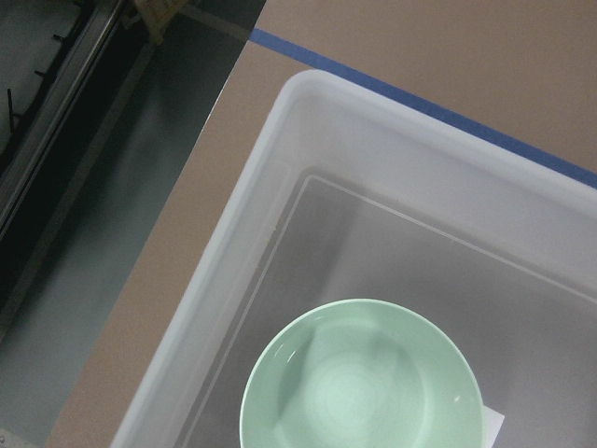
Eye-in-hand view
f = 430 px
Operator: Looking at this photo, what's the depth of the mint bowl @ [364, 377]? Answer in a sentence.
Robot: From where the picture was taken, the mint bowl @ [364, 377] is about 25.6 centimeters away.
